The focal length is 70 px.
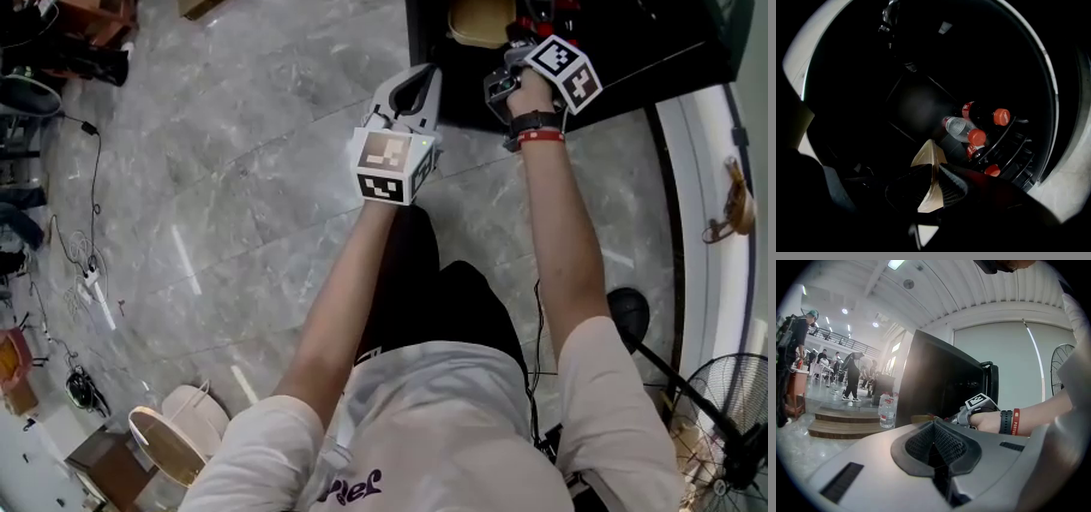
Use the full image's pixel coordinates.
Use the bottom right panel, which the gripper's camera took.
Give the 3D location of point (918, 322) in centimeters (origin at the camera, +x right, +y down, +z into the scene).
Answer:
(-62.8, -242.7, 236.6)

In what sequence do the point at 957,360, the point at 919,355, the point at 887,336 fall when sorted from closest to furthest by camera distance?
the point at 919,355
the point at 957,360
the point at 887,336

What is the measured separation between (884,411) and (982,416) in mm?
1780

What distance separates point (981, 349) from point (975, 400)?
5.829 ft

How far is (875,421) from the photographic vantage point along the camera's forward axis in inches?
50.88

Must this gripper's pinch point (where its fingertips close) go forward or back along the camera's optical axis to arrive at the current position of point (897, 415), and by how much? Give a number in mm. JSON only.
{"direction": "forward", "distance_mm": 81}

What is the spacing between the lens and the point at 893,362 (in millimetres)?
3676

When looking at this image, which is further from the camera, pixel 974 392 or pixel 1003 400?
pixel 1003 400

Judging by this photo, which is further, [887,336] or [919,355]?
[887,336]

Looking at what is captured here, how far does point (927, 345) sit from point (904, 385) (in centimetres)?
15.7

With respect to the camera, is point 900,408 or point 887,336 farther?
point 887,336

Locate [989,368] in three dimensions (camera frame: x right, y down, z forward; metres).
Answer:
(0.312, -0.094, 0.364)

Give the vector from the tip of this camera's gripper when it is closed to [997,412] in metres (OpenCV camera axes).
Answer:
(0.146, 0.015, 0.036)

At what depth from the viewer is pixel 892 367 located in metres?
3.654

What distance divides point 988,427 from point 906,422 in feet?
0.717

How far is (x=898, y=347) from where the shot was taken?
12.103 feet

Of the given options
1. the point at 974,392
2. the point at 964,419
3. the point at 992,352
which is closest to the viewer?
the point at 964,419

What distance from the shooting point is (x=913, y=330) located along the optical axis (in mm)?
2497

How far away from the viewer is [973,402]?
0.215m

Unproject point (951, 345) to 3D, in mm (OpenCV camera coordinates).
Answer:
(69, -162, 283)

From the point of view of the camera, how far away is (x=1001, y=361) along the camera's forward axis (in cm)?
115.2

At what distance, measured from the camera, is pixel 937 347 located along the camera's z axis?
0.842 ft

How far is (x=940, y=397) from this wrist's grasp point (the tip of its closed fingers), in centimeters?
49.9

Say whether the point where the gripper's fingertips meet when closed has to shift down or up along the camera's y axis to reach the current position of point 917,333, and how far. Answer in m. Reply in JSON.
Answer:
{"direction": "up", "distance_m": 0.230}

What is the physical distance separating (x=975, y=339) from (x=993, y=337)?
0.434 m

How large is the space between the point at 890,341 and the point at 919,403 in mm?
5156

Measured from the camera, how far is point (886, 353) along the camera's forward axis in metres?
3.884
